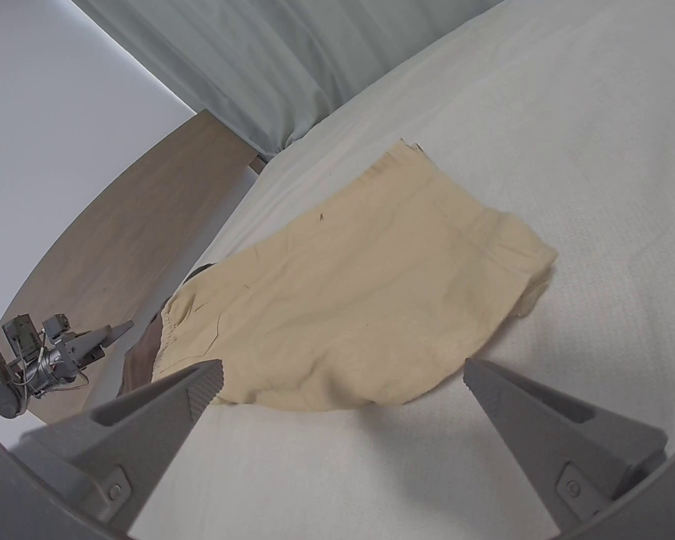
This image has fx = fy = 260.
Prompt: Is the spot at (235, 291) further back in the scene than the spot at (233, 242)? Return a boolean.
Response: false

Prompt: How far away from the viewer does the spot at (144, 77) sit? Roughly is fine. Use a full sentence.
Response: The spot at (144, 77) has a depth from the camera of 94 centimeters.

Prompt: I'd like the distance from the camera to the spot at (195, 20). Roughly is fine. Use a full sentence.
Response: Along the camera's viewing axis, the spot at (195, 20) is 74 centimeters out.

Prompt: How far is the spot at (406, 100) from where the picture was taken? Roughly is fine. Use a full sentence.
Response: The spot at (406, 100) sits 43 centimeters from the camera.

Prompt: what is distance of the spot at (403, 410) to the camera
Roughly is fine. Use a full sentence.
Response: In camera coordinates, the spot at (403, 410) has a depth of 13 centimeters.

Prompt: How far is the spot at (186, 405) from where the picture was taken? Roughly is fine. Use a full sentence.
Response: Seen from the camera, the spot at (186, 405) lies at a depth of 7 centimeters.

